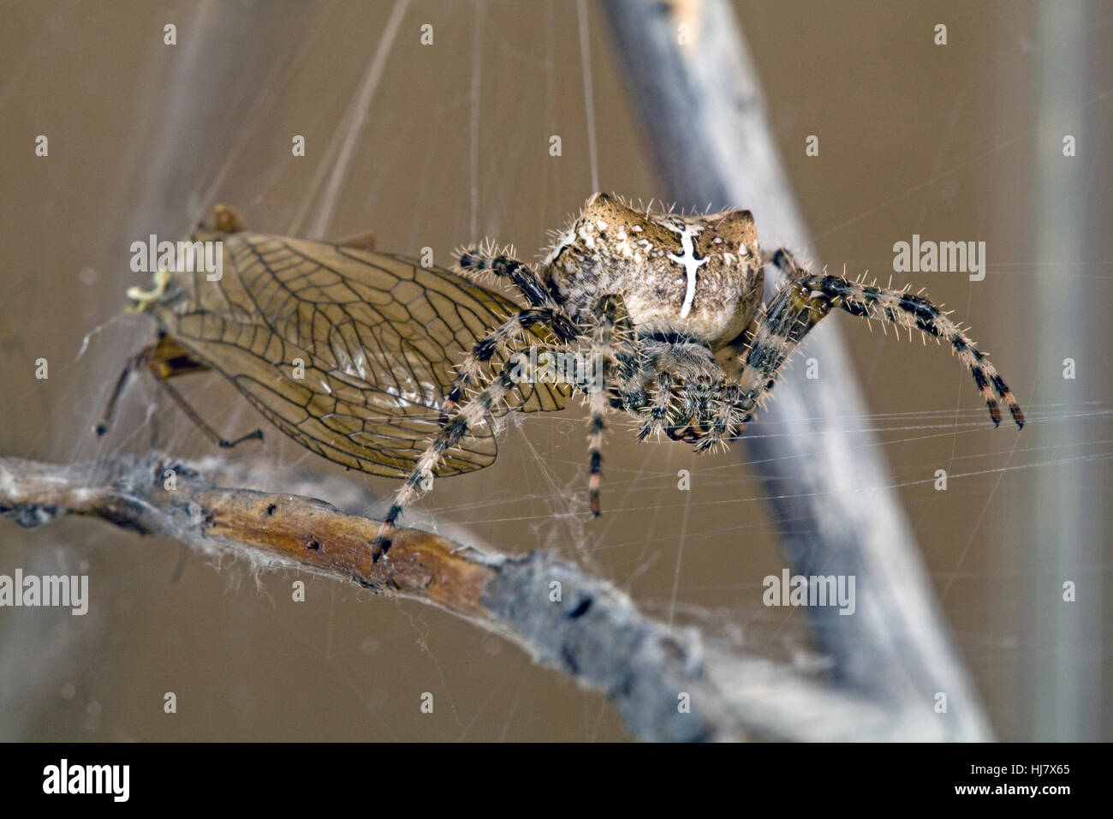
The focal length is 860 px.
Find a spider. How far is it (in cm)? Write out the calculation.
Position in the image: (667, 328)
Edge pixels: (462, 363), (947, 314)
Span in pixels = sqrt((947 - 462)**2 + (363 - 314)**2) = 487 px
Actual span ~ 2.1 cm
Distance = focal length * actual span / span in pixels = 860 * 2.1 / 487 = 3.7 cm
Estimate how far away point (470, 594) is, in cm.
2.8
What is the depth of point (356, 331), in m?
0.037
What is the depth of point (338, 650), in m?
0.049
